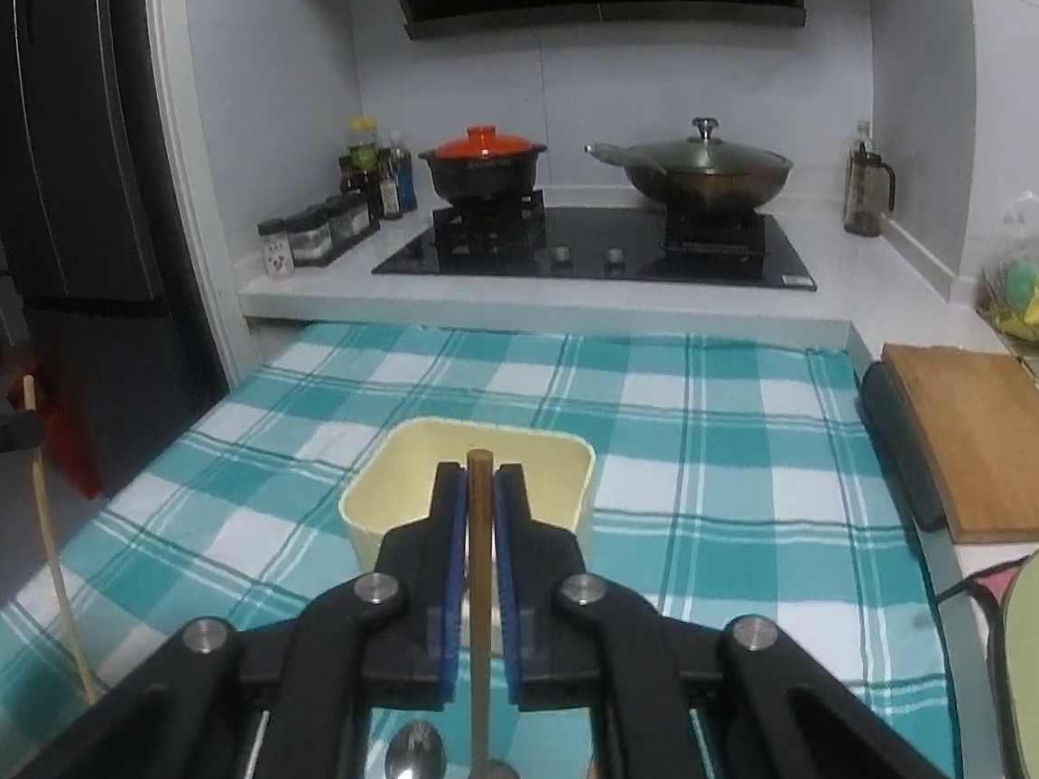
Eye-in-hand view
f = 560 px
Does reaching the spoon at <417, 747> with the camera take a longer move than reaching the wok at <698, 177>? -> no
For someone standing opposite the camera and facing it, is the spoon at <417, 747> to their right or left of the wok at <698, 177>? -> right
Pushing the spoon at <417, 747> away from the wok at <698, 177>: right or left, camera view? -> left
